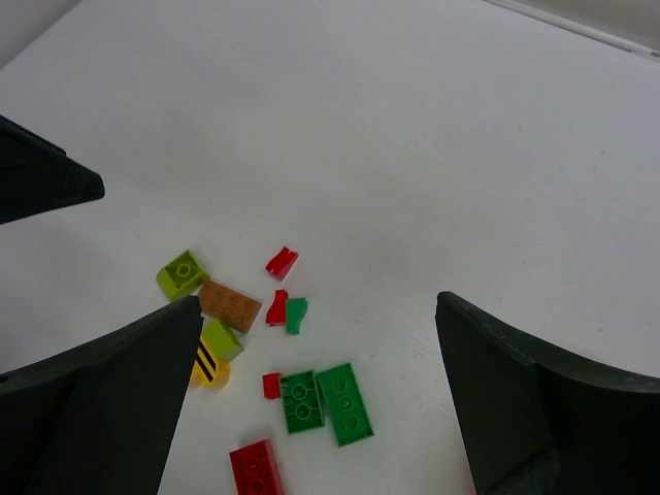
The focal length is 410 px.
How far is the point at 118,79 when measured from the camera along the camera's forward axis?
21.31 inches

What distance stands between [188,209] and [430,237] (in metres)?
0.264

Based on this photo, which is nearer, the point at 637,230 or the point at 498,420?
the point at 498,420

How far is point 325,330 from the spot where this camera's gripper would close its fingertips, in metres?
0.242

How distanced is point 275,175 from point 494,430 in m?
0.394

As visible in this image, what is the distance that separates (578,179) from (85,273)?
0.528m

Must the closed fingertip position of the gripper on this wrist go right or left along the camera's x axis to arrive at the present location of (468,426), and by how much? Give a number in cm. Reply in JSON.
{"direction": "right", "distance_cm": 4.4}

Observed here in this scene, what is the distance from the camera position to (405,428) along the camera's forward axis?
0.345m

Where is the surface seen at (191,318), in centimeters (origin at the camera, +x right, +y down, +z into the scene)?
(-4.8, 2.3, 13.9)

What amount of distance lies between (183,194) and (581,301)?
42.1 cm

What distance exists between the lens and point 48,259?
44.8 centimetres

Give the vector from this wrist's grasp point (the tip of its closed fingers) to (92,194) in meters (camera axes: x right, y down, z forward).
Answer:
(-0.117, -0.048, 0.058)

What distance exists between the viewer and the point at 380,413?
0.352 meters

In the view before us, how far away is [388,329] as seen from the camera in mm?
378

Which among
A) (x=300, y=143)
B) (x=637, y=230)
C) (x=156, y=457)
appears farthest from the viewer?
(x=300, y=143)

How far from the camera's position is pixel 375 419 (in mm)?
351

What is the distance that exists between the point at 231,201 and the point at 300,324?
160 mm

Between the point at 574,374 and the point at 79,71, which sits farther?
the point at 79,71

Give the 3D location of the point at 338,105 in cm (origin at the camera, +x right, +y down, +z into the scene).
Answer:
(0.8, -17.2, 48.3)

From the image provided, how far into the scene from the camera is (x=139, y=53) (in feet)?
1.826

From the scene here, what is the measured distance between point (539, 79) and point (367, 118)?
0.204 m

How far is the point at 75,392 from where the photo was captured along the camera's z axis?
0.077 meters

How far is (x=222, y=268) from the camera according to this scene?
42.0 centimetres

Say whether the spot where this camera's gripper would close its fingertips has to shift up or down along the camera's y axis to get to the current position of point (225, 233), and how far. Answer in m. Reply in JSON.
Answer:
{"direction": "up", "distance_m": 0.037}

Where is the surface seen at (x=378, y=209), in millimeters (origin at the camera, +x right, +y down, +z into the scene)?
(49, -42, 425)

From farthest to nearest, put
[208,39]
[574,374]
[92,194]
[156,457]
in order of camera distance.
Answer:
[208,39], [92,194], [156,457], [574,374]

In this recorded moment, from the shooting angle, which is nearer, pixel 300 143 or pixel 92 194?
pixel 92 194
